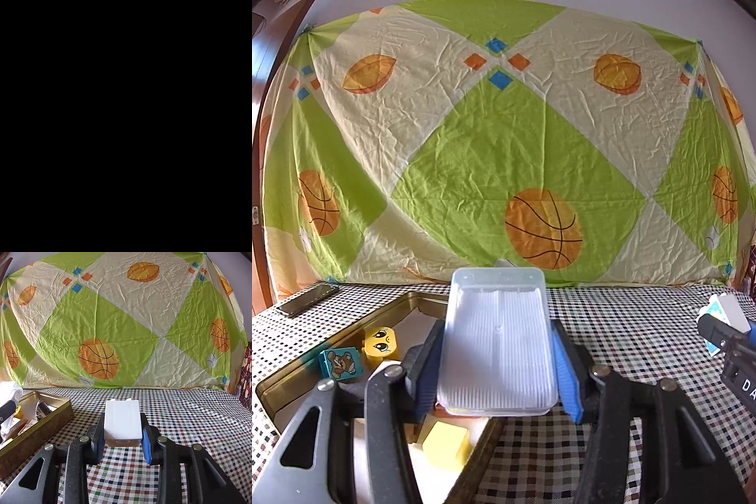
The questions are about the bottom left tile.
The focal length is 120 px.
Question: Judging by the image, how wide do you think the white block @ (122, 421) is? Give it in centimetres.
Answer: 3.1 centimetres

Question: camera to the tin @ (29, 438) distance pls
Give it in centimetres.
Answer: 16.1 centimetres

